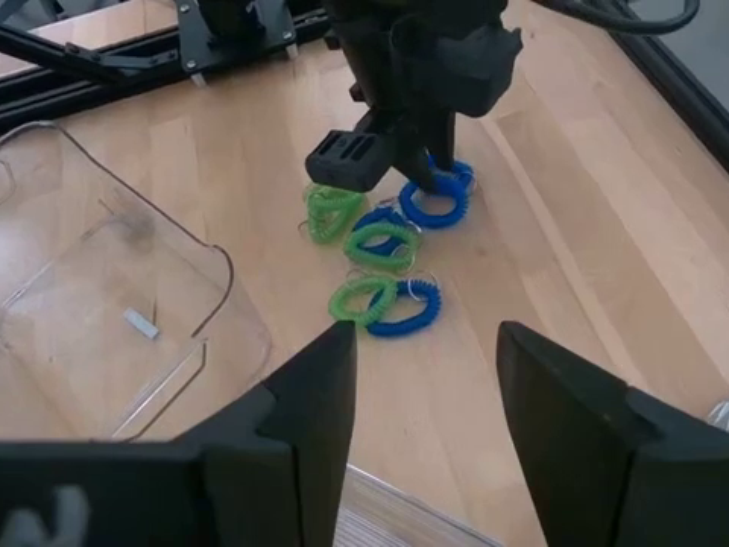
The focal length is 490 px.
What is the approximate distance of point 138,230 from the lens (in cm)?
48.1

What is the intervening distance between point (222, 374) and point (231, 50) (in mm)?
380

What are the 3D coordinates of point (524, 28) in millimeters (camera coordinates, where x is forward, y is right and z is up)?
(559, 185, 283)

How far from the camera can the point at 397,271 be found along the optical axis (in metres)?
0.406

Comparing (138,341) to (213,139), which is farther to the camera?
(213,139)

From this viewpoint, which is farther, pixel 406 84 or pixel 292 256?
pixel 292 256

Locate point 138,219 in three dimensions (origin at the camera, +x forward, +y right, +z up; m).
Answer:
(0.488, -0.221, 0.053)

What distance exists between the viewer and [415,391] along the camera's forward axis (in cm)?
35.8

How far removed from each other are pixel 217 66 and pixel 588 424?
0.593 meters

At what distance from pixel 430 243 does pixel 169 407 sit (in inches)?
9.69

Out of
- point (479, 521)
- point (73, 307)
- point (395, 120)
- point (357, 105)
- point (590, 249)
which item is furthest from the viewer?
point (357, 105)

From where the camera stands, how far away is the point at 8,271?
18.85 inches

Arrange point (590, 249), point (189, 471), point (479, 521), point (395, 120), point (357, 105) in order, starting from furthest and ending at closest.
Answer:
point (357, 105)
point (590, 249)
point (395, 120)
point (479, 521)
point (189, 471)

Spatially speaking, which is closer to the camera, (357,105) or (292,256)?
(292,256)

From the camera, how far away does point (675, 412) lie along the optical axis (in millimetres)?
64

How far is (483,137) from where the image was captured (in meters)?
0.479

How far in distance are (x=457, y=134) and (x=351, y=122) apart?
0.113 metres

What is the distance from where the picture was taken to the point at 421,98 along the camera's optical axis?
1.101ft

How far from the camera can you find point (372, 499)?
32.4 centimetres

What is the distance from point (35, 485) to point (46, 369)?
45.4 cm

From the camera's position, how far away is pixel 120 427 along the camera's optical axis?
375 millimetres

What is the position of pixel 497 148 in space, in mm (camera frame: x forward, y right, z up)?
(469, 128, 121)

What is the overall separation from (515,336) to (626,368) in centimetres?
30.1
